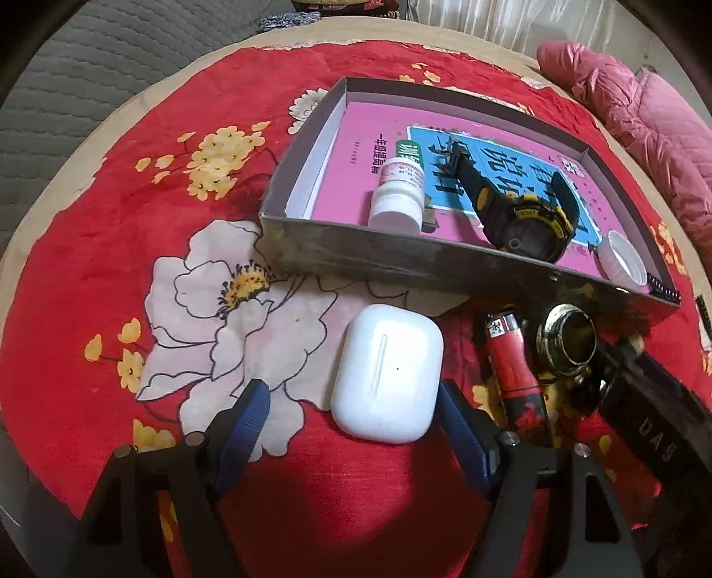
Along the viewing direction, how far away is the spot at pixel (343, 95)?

It's about 0.206 m away.

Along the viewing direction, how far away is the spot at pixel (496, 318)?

It's about 0.120 m away.

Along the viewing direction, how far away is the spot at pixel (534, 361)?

It's about 0.108 m away.

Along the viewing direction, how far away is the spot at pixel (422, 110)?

It's about 0.215 m away.

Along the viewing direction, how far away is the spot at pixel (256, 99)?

It's about 0.218 m away.

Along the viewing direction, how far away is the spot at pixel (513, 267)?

It's about 0.102 m away.

